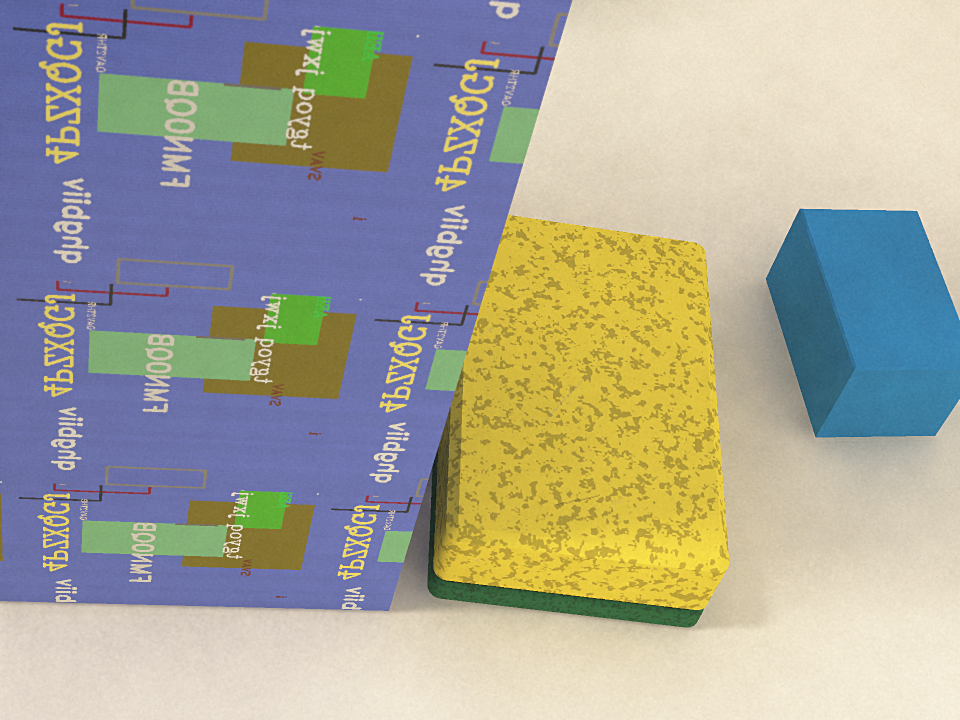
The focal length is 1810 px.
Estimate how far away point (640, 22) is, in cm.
47.7
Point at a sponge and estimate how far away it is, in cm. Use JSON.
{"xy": [584, 433], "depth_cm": 35.9}
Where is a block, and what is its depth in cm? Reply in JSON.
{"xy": [867, 323], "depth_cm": 39.0}
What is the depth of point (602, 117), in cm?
45.2
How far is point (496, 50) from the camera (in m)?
0.24
